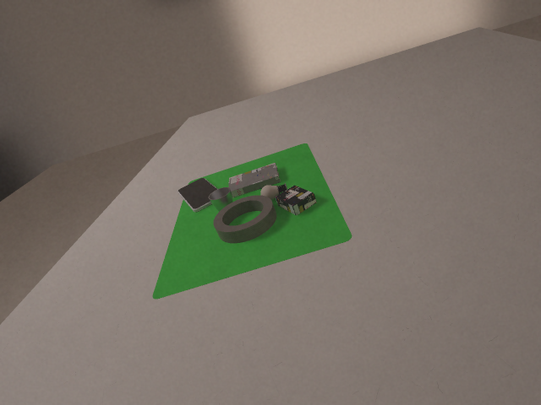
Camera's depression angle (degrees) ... 28 deg
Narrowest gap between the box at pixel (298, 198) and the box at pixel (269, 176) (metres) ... 0.08m
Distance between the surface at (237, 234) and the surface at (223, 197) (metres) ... 0.12m
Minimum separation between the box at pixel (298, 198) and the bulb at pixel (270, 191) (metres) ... 0.01m
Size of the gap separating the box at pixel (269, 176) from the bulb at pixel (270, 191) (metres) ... 0.04m
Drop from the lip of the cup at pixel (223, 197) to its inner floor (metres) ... 0.03m
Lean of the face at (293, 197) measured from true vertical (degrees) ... 90 deg
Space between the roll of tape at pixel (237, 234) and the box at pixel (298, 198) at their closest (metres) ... 0.01m
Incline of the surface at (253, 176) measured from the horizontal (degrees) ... 0 deg
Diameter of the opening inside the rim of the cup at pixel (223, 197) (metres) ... 0.04m
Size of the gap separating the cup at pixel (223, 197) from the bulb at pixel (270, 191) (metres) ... 0.06m
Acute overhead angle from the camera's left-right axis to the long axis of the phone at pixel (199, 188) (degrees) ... 61 deg
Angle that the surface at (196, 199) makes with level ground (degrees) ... 0 deg
